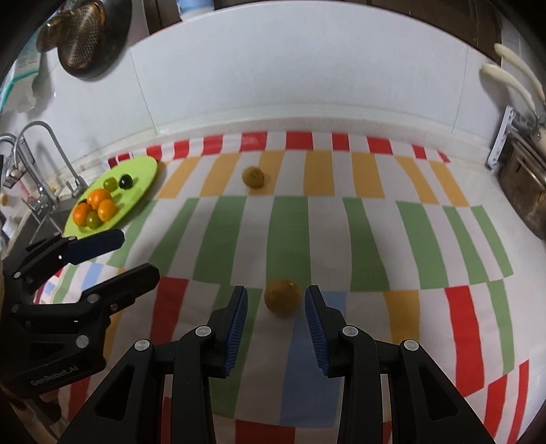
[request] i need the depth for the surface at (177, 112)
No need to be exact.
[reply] The camera is 12 inches from the surface at (177, 112).
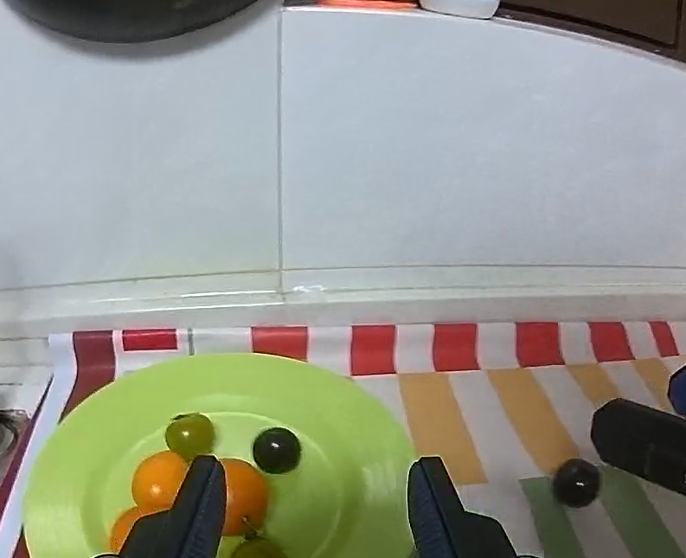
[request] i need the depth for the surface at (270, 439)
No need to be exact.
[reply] The camera is 11 inches from the surface at (270, 439).
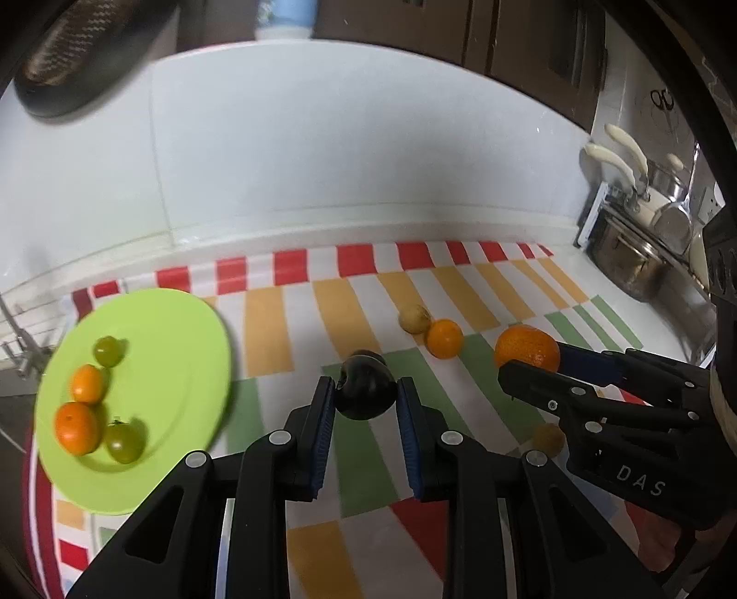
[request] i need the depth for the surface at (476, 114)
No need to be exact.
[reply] The camera is 10 inches from the surface at (476, 114).
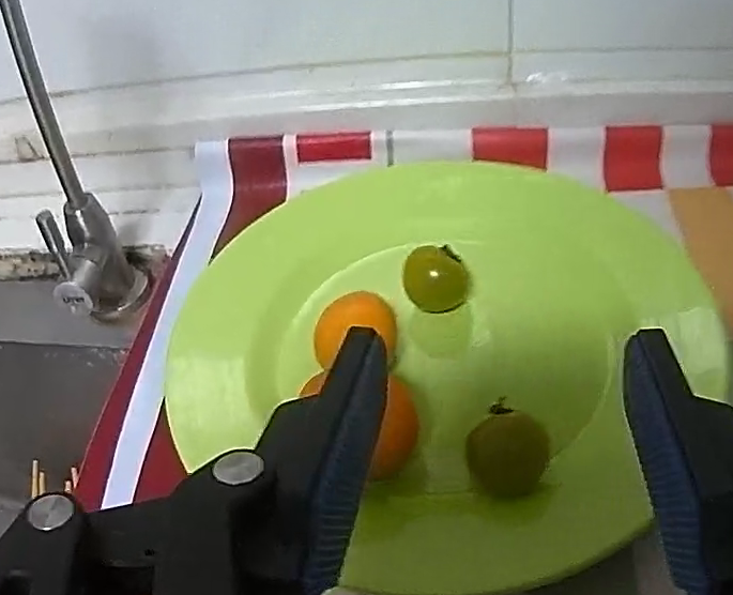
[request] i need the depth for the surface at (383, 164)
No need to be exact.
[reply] The camera is 14 inches from the surface at (383, 164).
